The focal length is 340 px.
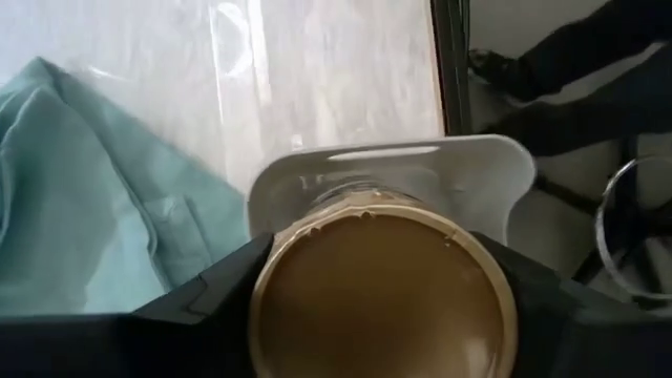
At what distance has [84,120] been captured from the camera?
0.670ft

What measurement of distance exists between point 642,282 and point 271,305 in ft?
5.531

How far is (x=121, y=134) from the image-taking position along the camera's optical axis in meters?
0.211

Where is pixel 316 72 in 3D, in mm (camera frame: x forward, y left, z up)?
(236, 15, 83)

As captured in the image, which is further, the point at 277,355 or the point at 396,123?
the point at 396,123

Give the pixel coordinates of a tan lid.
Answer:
(383, 299)

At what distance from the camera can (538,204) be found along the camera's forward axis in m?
1.258

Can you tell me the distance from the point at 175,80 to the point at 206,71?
20mm

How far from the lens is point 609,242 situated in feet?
4.072

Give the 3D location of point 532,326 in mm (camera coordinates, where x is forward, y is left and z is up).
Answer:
(70, -40, -28)

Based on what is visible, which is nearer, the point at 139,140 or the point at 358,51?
the point at 139,140

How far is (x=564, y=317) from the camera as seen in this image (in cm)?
6.1

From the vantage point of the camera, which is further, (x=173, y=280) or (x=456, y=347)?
(x=173, y=280)

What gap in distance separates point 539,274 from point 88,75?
0.842ft

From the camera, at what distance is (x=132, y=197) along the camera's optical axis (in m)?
0.205

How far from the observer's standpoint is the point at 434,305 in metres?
0.075

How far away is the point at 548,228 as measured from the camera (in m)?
1.266

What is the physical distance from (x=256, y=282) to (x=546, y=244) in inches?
56.81
